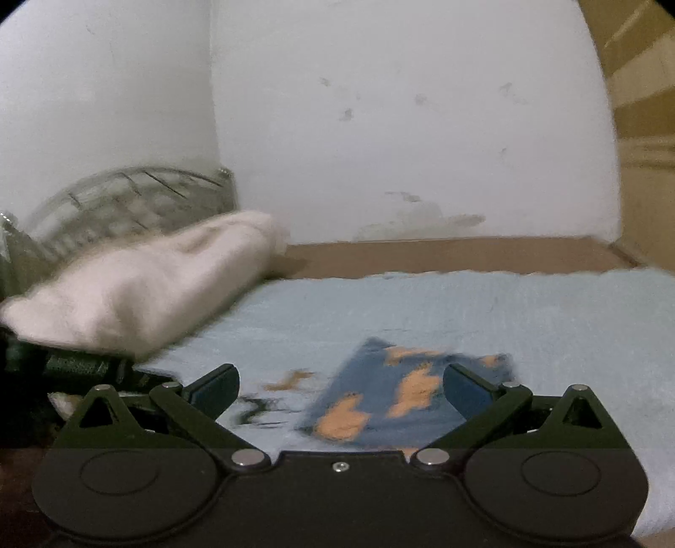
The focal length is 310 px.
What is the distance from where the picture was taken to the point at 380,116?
1388 millimetres

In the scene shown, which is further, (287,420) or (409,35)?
(409,35)

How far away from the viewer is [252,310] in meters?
0.759

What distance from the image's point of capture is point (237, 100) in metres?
1.683

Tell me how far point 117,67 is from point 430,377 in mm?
1996

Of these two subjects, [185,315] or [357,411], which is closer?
[357,411]

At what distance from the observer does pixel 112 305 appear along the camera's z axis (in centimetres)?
48.7

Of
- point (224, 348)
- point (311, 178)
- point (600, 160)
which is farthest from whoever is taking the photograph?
point (311, 178)

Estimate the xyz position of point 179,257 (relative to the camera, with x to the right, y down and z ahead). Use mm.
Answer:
(-563, -116, 975)

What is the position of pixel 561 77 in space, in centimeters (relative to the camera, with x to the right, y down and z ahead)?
(99.4, -97.7, 92.2)

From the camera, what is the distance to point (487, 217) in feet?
4.416

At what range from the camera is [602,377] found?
11.59 inches

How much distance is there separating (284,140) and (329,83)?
425 mm

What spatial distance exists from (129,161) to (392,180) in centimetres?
139.3

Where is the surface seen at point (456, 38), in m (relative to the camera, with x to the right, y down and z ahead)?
(0.536, -1.199, 1.063)

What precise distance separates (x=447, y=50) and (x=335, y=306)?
1.348 meters

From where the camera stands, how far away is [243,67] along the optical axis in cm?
157.4

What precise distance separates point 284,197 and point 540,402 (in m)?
1.858

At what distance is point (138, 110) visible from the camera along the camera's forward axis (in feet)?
4.120

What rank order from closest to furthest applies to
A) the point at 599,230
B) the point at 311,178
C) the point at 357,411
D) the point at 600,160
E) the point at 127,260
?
the point at 357,411, the point at 127,260, the point at 600,160, the point at 599,230, the point at 311,178

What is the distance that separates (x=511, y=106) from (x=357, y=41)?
842 millimetres

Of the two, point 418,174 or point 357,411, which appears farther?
point 418,174

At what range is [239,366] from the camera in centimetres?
49.8
